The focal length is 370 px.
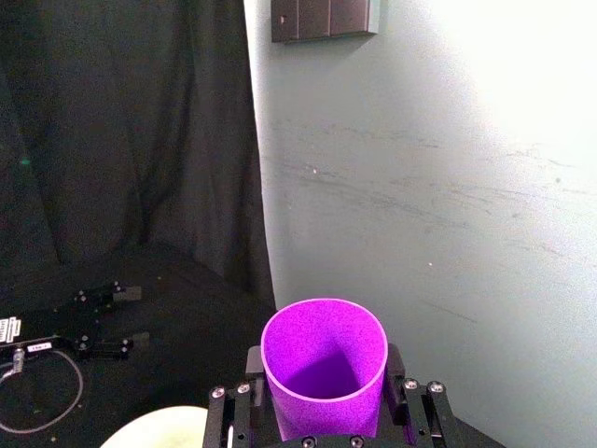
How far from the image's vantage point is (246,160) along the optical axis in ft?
3.026

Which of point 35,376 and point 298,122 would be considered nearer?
point 35,376

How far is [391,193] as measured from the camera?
76.2cm

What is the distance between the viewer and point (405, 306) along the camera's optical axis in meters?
0.810

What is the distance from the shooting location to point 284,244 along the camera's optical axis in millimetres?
1047

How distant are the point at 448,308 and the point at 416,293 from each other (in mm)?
70

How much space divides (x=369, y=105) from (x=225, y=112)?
1.220 feet

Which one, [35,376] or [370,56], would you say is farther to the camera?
[370,56]

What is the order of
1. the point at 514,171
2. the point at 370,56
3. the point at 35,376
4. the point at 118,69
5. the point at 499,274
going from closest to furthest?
the point at 35,376 < the point at 514,171 < the point at 499,274 < the point at 370,56 < the point at 118,69

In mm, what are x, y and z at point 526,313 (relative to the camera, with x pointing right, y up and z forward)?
(399, -154, 635)

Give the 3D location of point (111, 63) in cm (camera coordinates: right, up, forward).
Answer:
(-39.5, 34.2, 77.1)

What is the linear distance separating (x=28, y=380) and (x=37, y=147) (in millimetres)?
464

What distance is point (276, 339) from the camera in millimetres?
157

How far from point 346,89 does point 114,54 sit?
496 mm

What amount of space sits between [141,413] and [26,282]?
469 mm

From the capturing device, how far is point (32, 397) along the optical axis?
467 millimetres

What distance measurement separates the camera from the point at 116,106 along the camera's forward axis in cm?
79.8

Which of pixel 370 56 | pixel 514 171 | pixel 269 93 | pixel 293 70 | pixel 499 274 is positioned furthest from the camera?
pixel 269 93

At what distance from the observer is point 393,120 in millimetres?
719

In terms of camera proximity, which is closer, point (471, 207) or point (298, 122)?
point (471, 207)

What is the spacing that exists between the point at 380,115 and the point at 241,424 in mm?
700

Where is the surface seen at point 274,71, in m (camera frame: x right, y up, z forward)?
(-0.057, 0.379, 0.906)

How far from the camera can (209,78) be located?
0.889 meters
